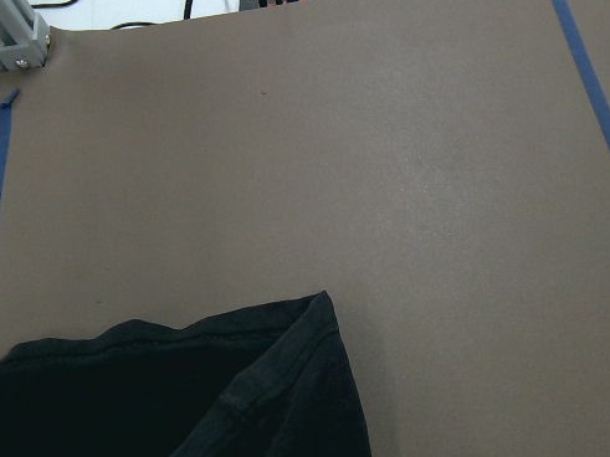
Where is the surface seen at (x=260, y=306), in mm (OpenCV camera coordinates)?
(-26, 45, 332)

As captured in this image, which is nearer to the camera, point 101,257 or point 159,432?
point 159,432

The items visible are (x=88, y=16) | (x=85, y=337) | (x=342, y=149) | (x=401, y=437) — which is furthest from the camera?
(x=88, y=16)

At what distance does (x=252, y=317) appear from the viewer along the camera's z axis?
1.080ft

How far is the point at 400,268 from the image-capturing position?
334 mm

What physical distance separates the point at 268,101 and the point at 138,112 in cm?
9.1

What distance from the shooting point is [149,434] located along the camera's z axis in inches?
11.89

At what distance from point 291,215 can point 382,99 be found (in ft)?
0.34

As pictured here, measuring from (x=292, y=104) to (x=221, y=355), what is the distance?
17.5 cm

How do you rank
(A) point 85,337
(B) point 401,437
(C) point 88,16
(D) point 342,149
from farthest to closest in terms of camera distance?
1. (C) point 88,16
2. (D) point 342,149
3. (A) point 85,337
4. (B) point 401,437

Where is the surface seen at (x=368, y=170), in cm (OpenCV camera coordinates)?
(4.0, -3.7, 36.3)

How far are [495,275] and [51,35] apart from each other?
1.156ft

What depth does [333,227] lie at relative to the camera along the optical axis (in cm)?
34.9

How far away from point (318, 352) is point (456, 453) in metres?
0.09

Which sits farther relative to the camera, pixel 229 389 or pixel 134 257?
pixel 134 257

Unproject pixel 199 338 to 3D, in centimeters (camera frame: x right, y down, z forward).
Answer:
(-5.9, 6.1, 32.1)

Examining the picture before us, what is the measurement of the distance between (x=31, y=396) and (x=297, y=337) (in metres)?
0.15

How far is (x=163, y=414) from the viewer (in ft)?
1.00

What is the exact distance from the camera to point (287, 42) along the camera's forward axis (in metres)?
0.41

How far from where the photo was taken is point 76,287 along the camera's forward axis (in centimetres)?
34.6

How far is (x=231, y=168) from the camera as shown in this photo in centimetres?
37.2

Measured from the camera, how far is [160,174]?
1.228 feet
